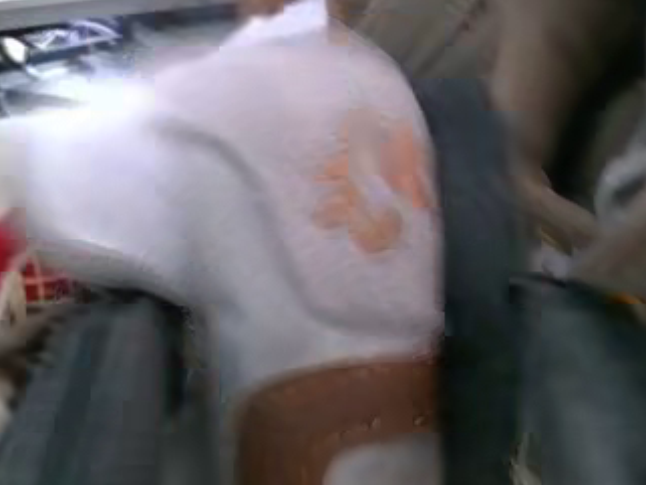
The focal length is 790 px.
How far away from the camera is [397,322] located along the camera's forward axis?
9.3 centimetres

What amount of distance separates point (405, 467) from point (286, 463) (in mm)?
15

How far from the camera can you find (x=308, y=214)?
0.304ft

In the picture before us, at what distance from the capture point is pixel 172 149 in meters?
0.095

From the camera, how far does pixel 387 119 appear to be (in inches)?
3.99

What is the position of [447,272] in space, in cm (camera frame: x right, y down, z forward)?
(1.5, 0.4, 9.7)

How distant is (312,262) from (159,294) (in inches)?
0.72

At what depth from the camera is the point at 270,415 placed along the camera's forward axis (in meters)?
0.091

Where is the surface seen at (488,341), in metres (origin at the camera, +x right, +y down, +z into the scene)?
(0.020, 0.012, 0.096)

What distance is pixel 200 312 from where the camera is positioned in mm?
91

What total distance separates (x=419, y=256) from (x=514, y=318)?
0.014 metres

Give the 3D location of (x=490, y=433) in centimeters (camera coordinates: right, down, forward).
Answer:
(2.0, 2.3, 9.6)

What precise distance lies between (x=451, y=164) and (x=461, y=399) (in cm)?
3.0

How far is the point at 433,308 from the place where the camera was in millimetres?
96

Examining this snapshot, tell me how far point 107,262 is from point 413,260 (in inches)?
1.42

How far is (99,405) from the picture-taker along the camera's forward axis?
75 mm

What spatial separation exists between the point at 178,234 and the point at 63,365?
0.068 ft

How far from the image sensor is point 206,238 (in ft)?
0.299
